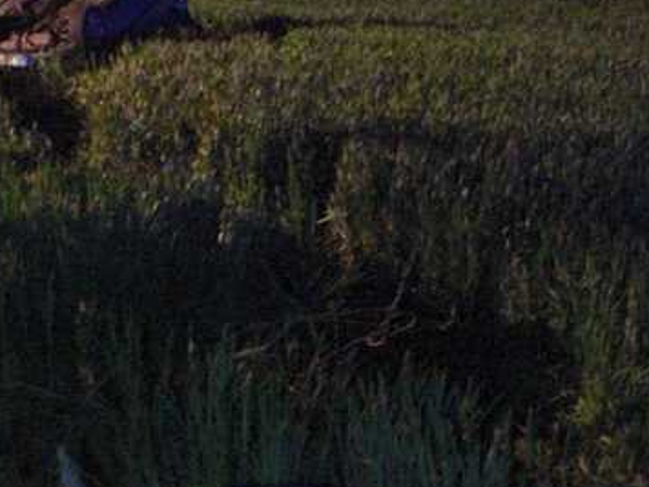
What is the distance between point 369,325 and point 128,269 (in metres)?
0.94

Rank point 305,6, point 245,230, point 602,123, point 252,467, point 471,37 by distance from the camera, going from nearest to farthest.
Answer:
1. point 252,467
2. point 245,230
3. point 602,123
4. point 471,37
5. point 305,6

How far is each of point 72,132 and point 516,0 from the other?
935 cm

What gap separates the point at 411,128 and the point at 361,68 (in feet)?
7.94

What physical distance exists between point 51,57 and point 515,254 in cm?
637

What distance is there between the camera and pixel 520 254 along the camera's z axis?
5206mm

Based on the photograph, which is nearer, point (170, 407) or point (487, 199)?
point (170, 407)

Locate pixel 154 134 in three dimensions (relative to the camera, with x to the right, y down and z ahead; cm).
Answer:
(-77, -49, 758)

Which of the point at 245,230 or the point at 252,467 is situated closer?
the point at 252,467

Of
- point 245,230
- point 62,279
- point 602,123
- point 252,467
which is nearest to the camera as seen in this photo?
point 252,467

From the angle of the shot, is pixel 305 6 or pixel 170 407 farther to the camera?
pixel 305 6

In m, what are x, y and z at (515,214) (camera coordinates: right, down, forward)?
(0.65, -0.10, 5.69)

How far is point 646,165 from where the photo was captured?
6597 millimetres

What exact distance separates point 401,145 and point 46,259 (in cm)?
253

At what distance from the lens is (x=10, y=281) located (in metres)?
4.07

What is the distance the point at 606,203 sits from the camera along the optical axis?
5.92 m

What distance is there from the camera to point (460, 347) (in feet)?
15.9

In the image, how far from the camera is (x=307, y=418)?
364 centimetres

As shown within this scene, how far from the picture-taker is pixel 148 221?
492 cm

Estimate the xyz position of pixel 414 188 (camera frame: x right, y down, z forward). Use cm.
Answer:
(33, -20, 605)

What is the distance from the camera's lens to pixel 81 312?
3.85 m

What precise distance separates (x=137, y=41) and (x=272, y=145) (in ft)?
16.0

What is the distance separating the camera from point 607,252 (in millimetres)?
5037
